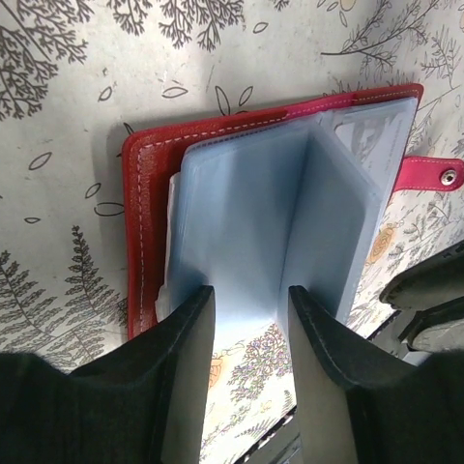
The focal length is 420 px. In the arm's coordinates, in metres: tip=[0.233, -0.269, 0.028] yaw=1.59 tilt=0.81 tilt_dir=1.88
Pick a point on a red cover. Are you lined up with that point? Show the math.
Red cover: at (155, 147)
Spot straight below the gripper: (236, 277)
Offset right in the picture: about -0.022 m
Offset up in the picture: about 0.058 m
Picture right, in the arm's axes = (cos(yaw), sin(yaw)) = (cos(1.59), sin(1.59)) = (-0.019, 1.000)
Picture up, in the arm's axes = (-sin(yaw), cos(yaw)) = (-1.000, -0.019)
Move = offset right * picture right + offset up * picture up = -0.022 * (-0.019, 1.000) + 0.058 * (-1.000, -0.019) = (-0.058, -0.023) m
New position = tip + move = (0.233, -0.269) + (-0.058, -0.023) = (0.175, -0.292) m
Distance to move = sqrt((-0.058)^2 + (-0.023)^2) = 0.062 m
Lined up (within 0.02 m)? 0.062 >= 0.02, so no
